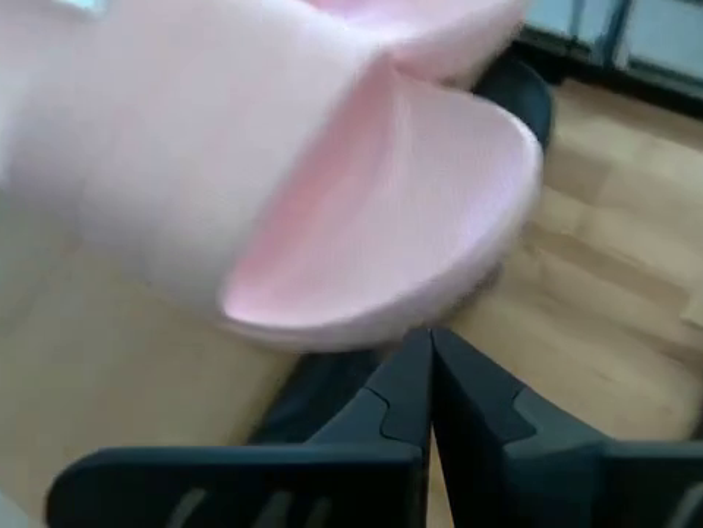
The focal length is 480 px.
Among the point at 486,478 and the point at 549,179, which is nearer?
the point at 486,478

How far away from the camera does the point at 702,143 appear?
0.304 metres

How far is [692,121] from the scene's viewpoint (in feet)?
1.027

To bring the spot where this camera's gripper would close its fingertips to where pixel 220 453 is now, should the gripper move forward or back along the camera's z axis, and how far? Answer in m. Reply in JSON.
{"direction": "back", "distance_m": 0.072}

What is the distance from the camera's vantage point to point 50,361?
0.341 m

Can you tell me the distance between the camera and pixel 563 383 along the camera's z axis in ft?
0.850

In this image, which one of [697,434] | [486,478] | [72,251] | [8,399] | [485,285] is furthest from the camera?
[72,251]

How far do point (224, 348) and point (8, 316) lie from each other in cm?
17.9

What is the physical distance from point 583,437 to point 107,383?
1.086ft

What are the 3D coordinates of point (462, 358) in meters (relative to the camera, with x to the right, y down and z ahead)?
(0.020, 0.017, 0.085)

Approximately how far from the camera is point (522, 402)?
68mm

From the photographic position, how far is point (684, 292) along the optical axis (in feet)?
0.870

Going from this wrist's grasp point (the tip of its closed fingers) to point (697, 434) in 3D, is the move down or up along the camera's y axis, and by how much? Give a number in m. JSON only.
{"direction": "down", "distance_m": 0.070}

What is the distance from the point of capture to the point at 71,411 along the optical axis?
321mm

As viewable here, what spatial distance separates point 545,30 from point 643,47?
75 mm

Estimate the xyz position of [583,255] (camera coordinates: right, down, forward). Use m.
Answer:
(0.147, -0.005, 0.289)

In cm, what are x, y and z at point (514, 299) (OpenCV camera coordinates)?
(10.1, 2.2, 28.6)

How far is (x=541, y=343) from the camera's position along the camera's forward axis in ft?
0.890

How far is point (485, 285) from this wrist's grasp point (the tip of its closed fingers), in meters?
0.198

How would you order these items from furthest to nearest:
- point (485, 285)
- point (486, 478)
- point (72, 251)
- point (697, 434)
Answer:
point (72, 251)
point (485, 285)
point (697, 434)
point (486, 478)

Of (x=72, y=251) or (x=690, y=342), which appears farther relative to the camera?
(x=72, y=251)

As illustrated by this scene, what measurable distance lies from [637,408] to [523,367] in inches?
2.48

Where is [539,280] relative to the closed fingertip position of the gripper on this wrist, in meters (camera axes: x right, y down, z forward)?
(0.099, -0.008, 0.180)

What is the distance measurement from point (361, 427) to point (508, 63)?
352mm

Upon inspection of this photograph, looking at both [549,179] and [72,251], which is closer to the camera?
[549,179]

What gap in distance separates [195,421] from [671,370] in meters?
0.280

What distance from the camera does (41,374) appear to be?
33.8 centimetres
